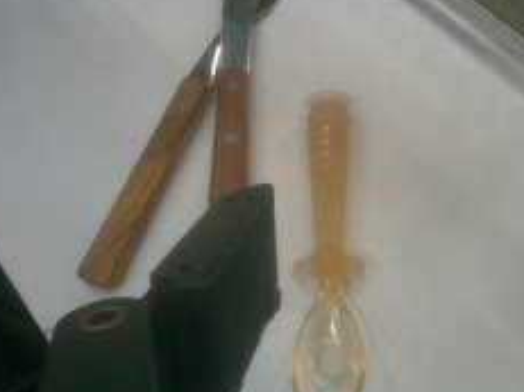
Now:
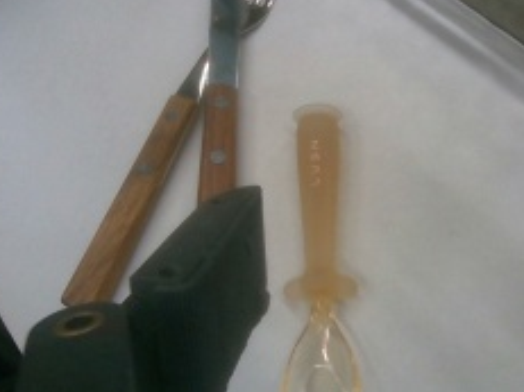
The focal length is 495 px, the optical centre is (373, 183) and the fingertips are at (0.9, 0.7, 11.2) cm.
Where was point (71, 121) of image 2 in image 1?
[83, 98]
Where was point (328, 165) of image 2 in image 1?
[338, 151]
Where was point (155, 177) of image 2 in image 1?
[169, 156]
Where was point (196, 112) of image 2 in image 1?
[208, 94]
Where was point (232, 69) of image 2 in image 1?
[244, 53]
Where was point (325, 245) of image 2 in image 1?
[334, 227]
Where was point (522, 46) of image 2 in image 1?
out of view
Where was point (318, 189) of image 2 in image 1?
[328, 173]
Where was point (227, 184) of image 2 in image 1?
[240, 167]
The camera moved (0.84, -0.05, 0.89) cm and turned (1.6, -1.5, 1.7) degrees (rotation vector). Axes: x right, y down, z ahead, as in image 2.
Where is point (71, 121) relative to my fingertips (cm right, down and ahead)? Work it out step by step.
In image 1: (83, 98)
Lens distortion: small
Corrected for the turn = (83, 98) rotated by (-1.6, 1.5, -1.7) degrees = (99, 122)
Shift in x = 99 - 71 = 28 px
Pixels from centre = 99 - 373 = -274 px
Depth = (focal length × move right - pixels from centre × move ahead) / shift = (495 × 0.84 - (-274) × 0.89) / 28 = (415.8 - (-243.86)) / 28 = 659.66 / 28 = 23.6 cm
Right of the camera = (x - centre x) × depth / focal length = (71 - 373) × 23.6 / 495 = -14.4 cm
Down from the camera = (y - centre y) × depth / focal length = (121 - 183) × 23.6 / 495 = -3.0 cm
From the fingertips = (right, down, depth) - fingertips = (-14.4, -3.0, 23.6) - (0.9, 0.7, 11.2) = (-15.3, -3.7, 12.4) cm
Would closing now pinch that exact spot? no
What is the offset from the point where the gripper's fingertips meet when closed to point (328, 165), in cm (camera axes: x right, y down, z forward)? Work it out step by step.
In image 1: (338, 151)
Lens distortion: small
Corrected for the turn = (338, 151) rotated by (-1.6, 1.5, -1.7) degrees = (350, 166)
Shift in x = 350 - 328 = 22 px
Pixels from centre = 350 - 373 = -23 px
Depth = (focal length × move right - pixels from centre × move ahead) / shift = (495 × 0.84 - (-23) × 0.89) / 22 = (415.8 - (-20.47)) / 22 = 436.27 / 22 = 19.8 cm
Right of the camera = (x - centre x) × depth / focal length = (328 - 373) × 19.8 / 495 = -1.8 cm
Down from the camera = (y - centre y) × depth / focal length = (165 - 183) × 19.8 / 495 = -0.7 cm
From the fingertips = (right, down, depth) - fingertips = (-1.8, -0.7, 19.8) - (0.9, 0.7, 11.2) = (-2.7, -1.4, 8.6) cm
Would closing now pinch that exact spot? no
